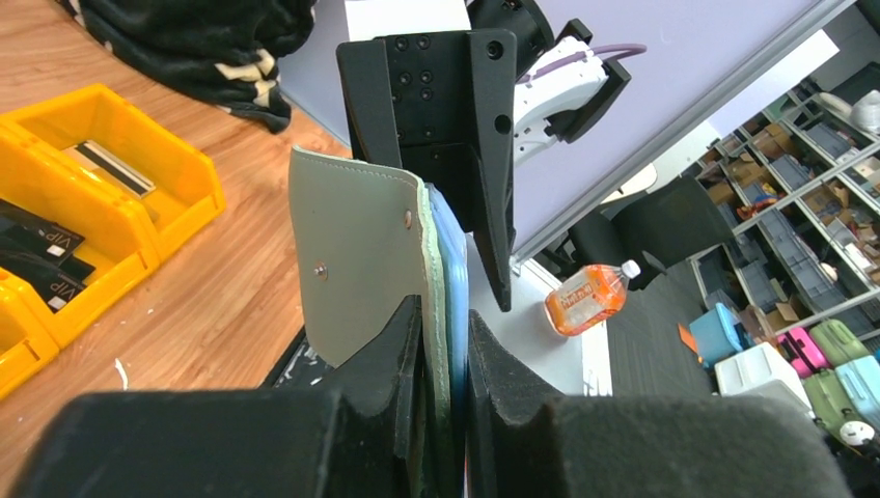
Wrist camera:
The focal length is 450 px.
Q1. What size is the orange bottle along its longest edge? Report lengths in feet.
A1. 0.7ft

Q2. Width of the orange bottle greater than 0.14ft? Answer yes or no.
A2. yes

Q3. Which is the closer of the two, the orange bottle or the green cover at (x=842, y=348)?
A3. the orange bottle

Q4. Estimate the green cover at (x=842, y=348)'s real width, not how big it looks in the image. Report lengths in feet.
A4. 0.8ft

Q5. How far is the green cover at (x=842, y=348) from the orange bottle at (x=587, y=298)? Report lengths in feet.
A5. 11.8ft

